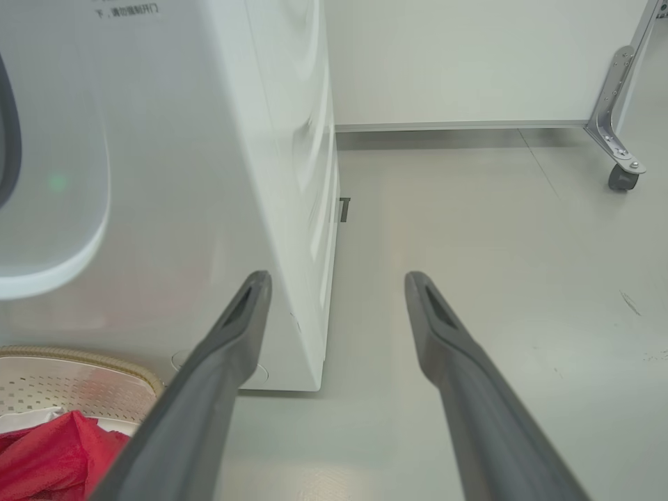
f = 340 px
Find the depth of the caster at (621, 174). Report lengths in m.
Roughly 0.684 m.

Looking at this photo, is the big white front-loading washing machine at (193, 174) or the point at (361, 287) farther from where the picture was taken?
Probably the point at (361, 287).

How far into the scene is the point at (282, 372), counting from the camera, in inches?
It's 15.1 in away.

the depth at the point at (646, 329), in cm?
It's about 47.1 cm away.

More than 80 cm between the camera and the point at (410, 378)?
no

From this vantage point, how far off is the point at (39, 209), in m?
0.252 m from the camera.

